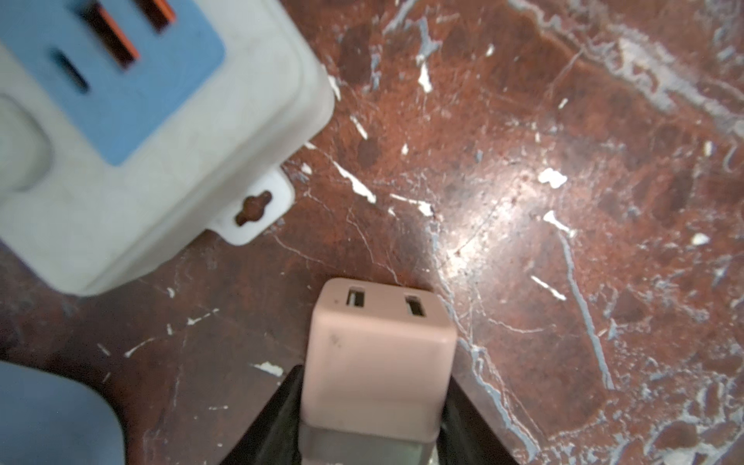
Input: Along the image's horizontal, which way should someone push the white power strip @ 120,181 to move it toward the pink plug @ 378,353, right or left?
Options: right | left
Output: right
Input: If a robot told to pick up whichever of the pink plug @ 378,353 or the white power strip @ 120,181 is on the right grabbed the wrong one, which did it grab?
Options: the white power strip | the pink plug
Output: the white power strip
